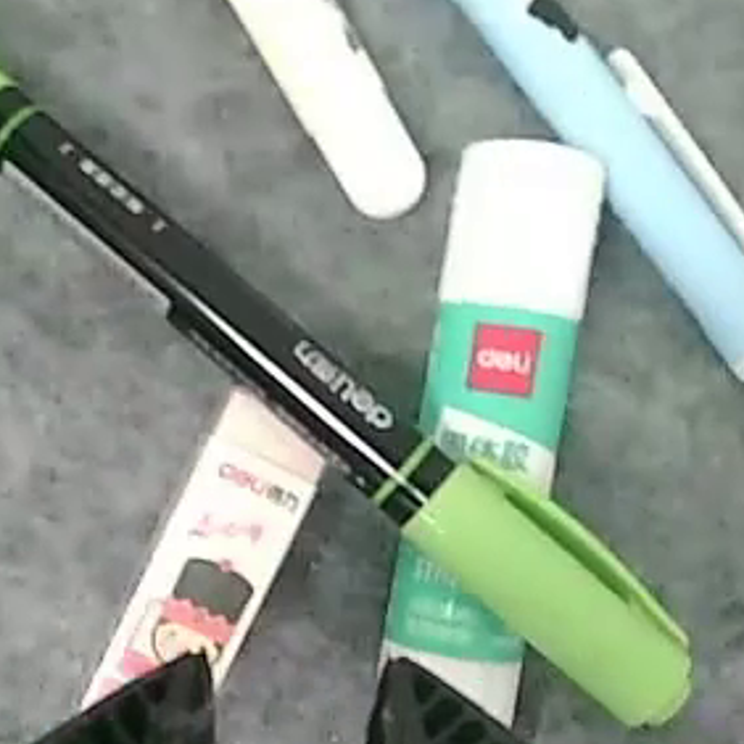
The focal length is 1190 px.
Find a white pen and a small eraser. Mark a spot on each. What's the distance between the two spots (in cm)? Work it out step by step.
White pen: at (294, 32), depth ≈ 15.8 cm
Small eraser: at (215, 571), depth ≈ 15.6 cm
Gap across the image ≈ 7.2 cm
Depth gap = 15.8 − 15.6 = 0.2 cm
Total distance = √(gap across the image² + depth gap²) = √(7.2² + 0.2²) = 7.2 cm
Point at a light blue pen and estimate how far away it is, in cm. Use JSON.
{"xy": [587, 117], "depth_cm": 16.5}
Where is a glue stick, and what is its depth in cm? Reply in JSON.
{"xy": [492, 375], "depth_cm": 15.8}
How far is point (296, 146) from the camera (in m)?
0.166
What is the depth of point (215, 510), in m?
0.155
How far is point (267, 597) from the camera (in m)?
0.172
